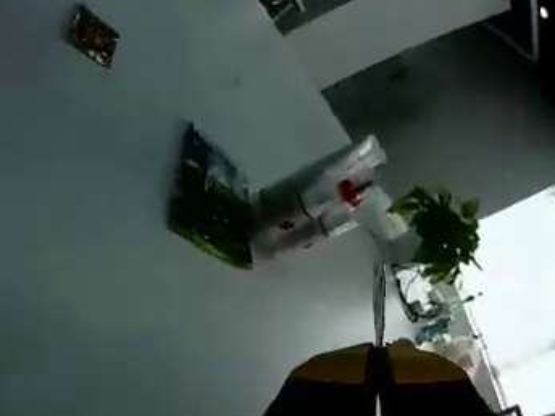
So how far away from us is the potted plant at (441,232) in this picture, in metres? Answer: around 1.089 metres
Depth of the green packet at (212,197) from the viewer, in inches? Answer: around 14.6 inches
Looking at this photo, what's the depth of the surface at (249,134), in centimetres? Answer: around 53.3 centimetres
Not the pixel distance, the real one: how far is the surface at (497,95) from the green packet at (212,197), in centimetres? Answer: around 325.7 centimetres
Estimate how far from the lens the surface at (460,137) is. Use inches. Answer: around 105.1 inches
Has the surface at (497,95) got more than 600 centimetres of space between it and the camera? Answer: no
